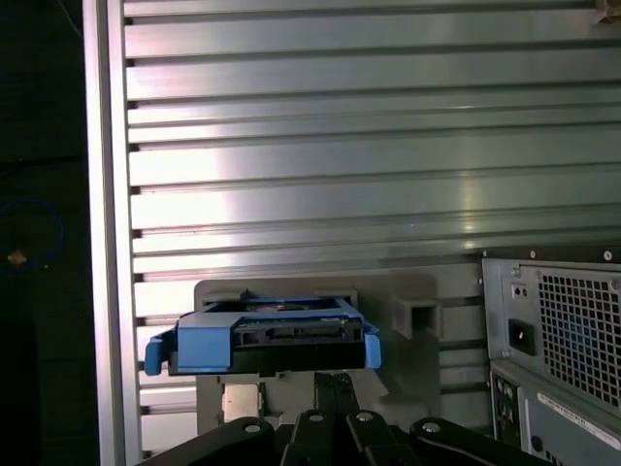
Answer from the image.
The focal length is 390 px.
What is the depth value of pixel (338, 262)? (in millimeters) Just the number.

350

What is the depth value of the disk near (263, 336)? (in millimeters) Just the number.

194

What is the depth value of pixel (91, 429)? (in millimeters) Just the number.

1086

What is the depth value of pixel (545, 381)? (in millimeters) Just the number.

283

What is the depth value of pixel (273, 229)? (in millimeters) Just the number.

349

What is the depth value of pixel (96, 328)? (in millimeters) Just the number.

342

